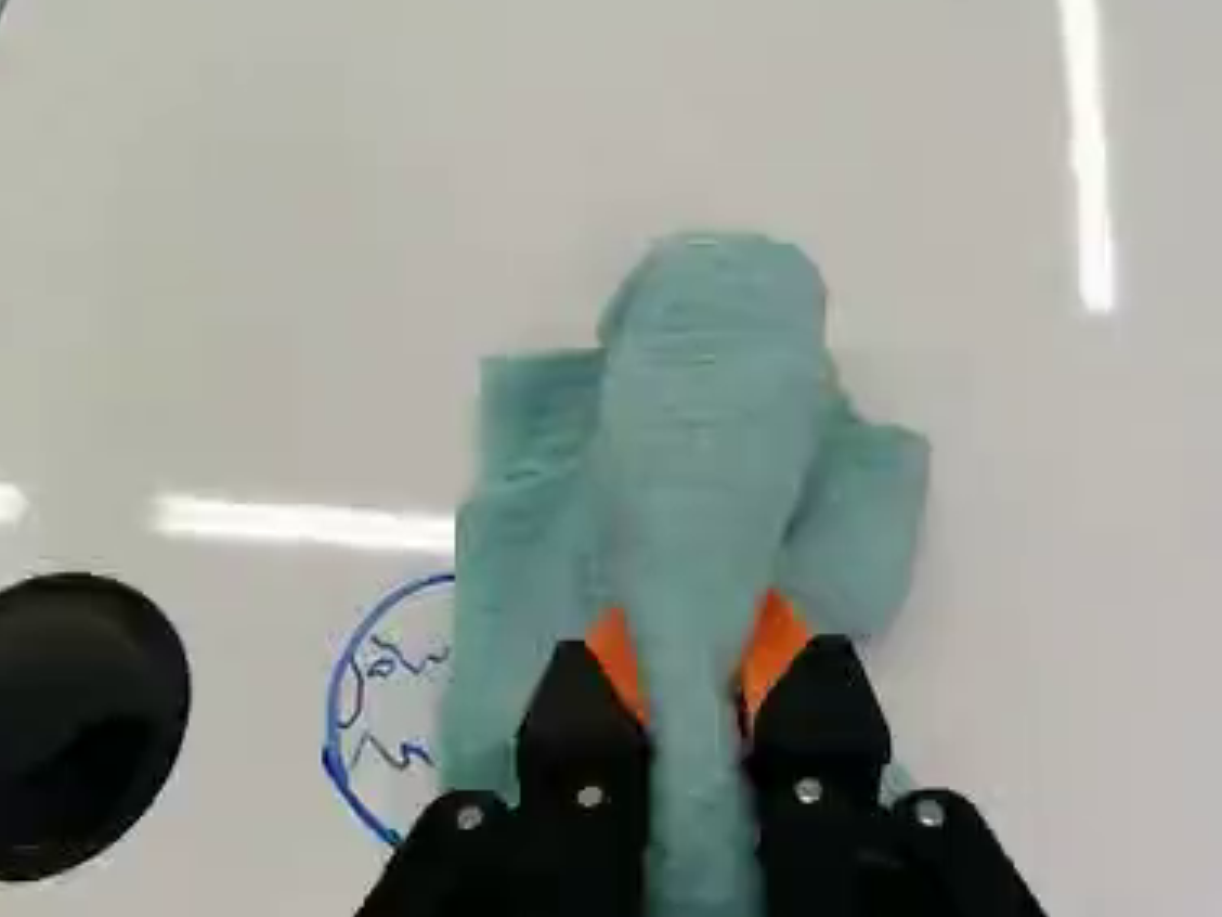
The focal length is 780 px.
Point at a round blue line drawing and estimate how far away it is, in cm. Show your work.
Location: (378, 730)
Edge pixels: (370, 828), (398, 585)
Size in pixels = √((398 − 370)² + (828 − 585)²) = 245 px
Physical size ≈ 7.1 cm
Depth = focal length × physical size ÷ size in pixels = 780 × 7.1 ÷ 245 = 22.6 cm
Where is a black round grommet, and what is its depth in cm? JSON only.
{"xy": [47, 710], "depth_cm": 23.3}
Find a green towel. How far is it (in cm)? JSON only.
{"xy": [680, 466], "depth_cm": 16.0}
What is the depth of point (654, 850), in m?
0.122
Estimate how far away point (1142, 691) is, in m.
0.241
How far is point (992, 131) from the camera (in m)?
0.297
